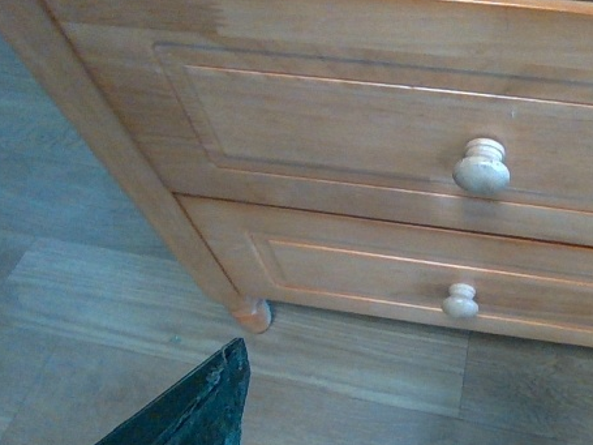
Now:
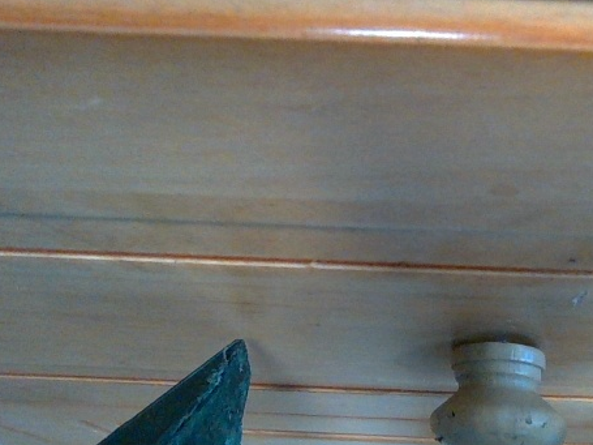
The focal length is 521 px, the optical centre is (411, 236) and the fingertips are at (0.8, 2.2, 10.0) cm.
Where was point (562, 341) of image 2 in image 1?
[517, 143]
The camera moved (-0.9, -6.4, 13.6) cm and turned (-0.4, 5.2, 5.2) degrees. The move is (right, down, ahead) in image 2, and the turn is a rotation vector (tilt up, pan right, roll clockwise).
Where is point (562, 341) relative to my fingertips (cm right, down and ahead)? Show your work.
In image 1: (517, 143)
Lens distortion: small
With the camera's turn undone = (517, 143) rotated by (0.4, -5.2, -5.2) degrees = (460, 134)
Parallax in y = 134 − 341 = -207 px
Pixels from centre = 134 − 236 = -102 px
Depth = (focal length × move down − pixels from centre × move ahead) ÷ parallax = (521 × (-6.4) − (-102) × 13.6) ÷ (-207) = (-3334.4 − (-1387.2)) ÷ (-207) = -1947.2 ÷ (-207) = 9.4 cm
Right of the camera = (x − centre x) × depth ÷ focal length = (562 − 411) × 9.4 ÷ 521 = 2.7 cm
Down from the camera = (y − centre y) × depth ÷ focal length = (341 − 236) × 9.4 ÷ 521 = 1.9 cm
Offset = (right, down, depth) − fingertips = (2.7, 1.9, 9.4) − (0.8, 2.2, 10.0) = (1.9, -0.3, -0.6) cm
Between the fingers? yes
